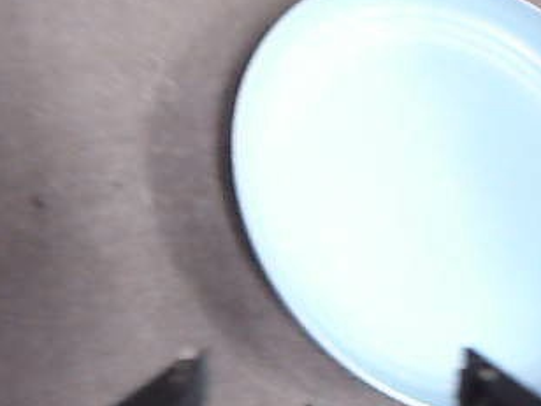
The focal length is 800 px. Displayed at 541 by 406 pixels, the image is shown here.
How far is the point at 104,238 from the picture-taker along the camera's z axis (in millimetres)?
296

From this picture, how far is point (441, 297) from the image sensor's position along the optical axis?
320mm

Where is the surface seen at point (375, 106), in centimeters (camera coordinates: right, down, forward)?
(4.6, -4.2, 34.7)

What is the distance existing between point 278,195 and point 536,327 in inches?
4.70

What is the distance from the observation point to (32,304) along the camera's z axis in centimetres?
28.0

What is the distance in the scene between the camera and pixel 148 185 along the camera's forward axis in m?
0.309

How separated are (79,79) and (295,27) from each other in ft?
0.302

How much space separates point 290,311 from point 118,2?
15.1 cm

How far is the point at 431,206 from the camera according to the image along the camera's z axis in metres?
0.335

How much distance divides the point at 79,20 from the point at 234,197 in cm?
9.5

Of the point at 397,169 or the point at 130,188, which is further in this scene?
the point at 397,169

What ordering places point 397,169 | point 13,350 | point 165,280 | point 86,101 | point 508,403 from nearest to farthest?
1. point 508,403
2. point 13,350
3. point 165,280
4. point 86,101
5. point 397,169

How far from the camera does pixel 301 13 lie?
0.343 meters

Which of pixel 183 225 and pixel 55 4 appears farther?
pixel 55 4

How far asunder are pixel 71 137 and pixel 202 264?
0.226 ft

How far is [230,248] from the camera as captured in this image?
308 mm

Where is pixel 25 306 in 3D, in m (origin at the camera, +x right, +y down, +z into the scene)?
(-0.083, 0.035, 0.279)

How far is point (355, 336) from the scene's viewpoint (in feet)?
0.977

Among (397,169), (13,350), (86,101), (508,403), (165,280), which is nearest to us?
(508,403)

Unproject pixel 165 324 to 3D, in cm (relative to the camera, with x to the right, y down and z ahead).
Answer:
(-3.7, 4.4, 29.0)

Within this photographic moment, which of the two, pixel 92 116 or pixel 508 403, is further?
pixel 92 116

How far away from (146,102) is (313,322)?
111mm

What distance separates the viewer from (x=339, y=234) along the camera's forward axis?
319 mm
